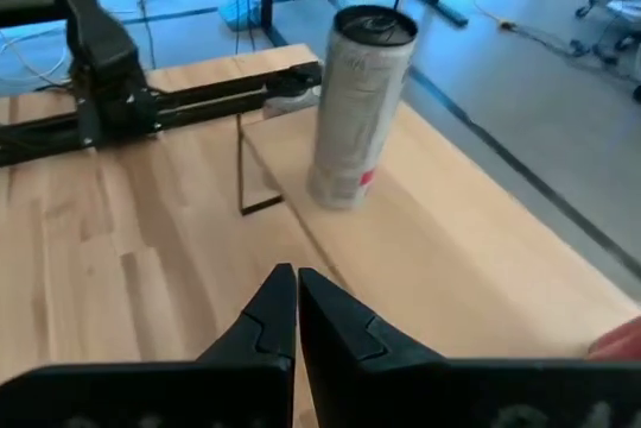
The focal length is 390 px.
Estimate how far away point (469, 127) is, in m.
2.014
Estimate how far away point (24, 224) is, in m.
0.512
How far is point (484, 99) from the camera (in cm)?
218.0
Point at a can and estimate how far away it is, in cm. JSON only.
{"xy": [373, 35], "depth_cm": 24.1}
